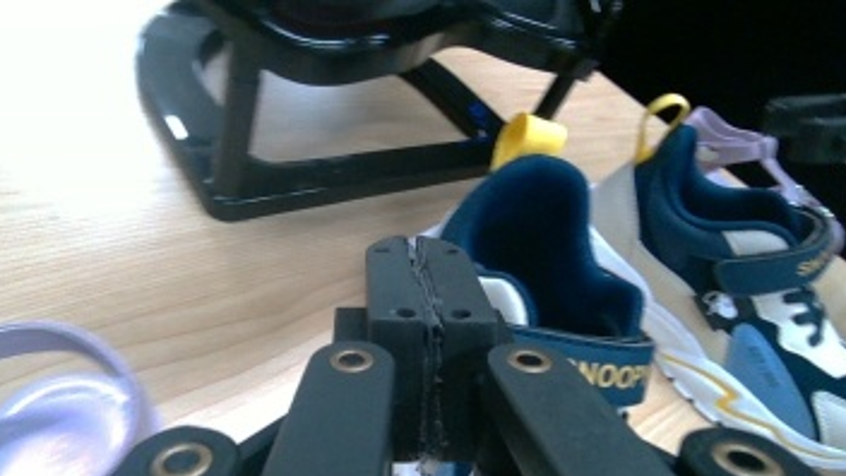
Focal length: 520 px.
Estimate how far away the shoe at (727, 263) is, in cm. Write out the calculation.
Physical size ≈ 19.7 cm
Endpoints: (661, 145), (842, 468)
Size in the image = sqrt((842 - 661)^2 + (468 - 145)^2) = 370 px
Depth = focal length * physical size / size in the image = 520 * 19.7 / 370 = 27.7 cm
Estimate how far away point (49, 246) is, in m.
0.230
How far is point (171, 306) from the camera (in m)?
0.230
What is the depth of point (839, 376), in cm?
27.1
